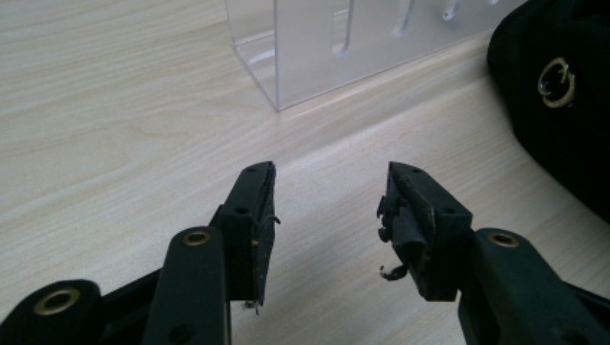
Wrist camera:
depth of pixel x=535, y=148 = 18 centimetres
the small brass eyelet seen at x=557, y=81 camera distance = 17 centimetres
3D distance between pixel x=501, y=81 and pixel x=72, y=252 = 26 centimetres
